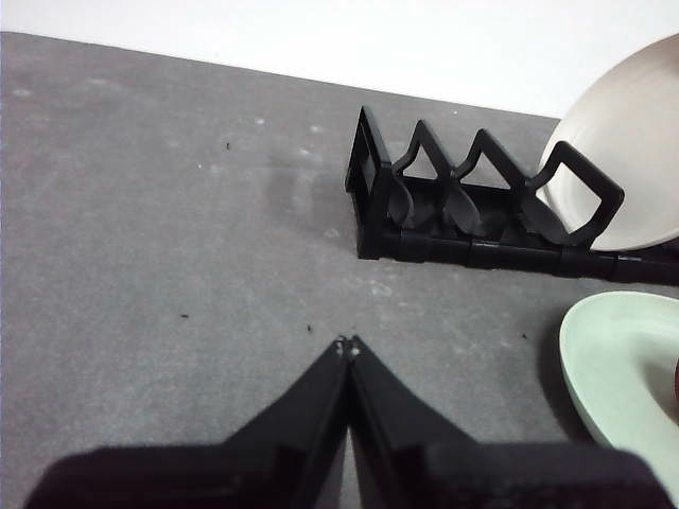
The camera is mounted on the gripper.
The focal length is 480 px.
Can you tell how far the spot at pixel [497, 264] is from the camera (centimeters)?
Maybe 38.3 centimeters.

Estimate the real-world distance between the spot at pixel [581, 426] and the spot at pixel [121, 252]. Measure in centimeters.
Straight line: 29.7 centimeters.

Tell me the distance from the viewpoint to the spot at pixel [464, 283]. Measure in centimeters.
Around 36.1 centimeters.

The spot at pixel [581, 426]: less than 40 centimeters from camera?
yes

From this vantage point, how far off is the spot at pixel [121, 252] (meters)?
About 0.314 meters from the camera.

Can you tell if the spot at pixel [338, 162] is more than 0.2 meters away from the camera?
yes

